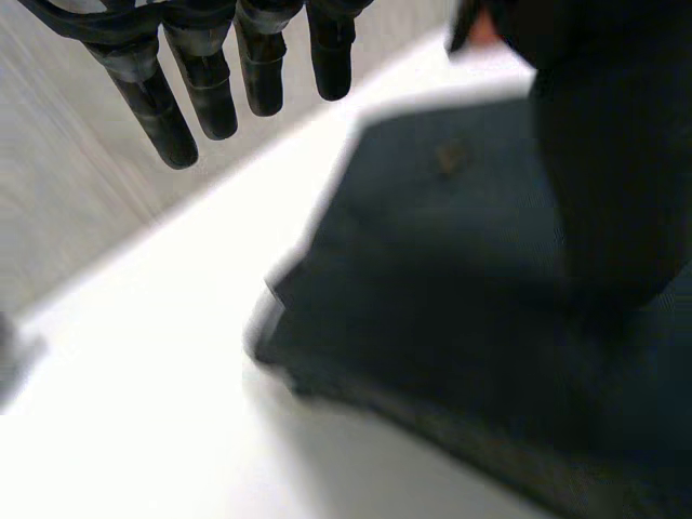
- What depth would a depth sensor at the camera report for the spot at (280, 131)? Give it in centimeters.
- About 68.2 cm.
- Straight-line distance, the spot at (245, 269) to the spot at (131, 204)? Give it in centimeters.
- About 30.3 cm.
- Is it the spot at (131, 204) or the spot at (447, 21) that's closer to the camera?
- The spot at (131, 204).
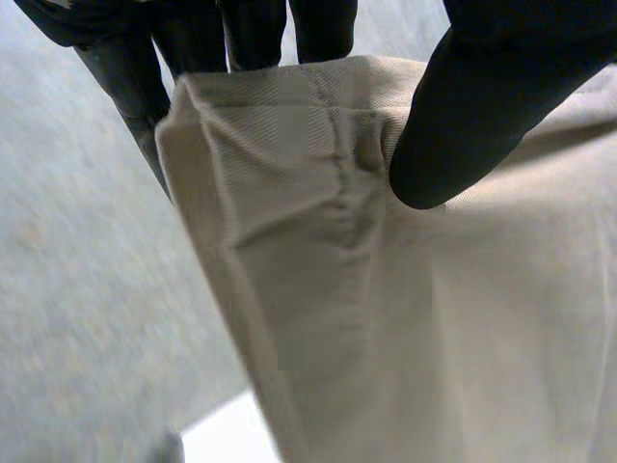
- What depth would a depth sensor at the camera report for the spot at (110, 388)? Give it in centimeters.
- About 61.3 cm.
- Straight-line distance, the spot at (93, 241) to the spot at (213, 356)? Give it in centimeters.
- About 28.5 cm.
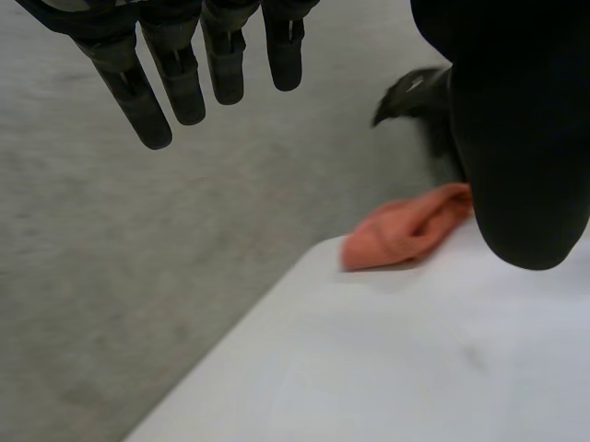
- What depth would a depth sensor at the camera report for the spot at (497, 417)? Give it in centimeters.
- About 29.5 cm.
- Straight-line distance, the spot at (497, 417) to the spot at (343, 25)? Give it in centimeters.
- About 141.2 cm.
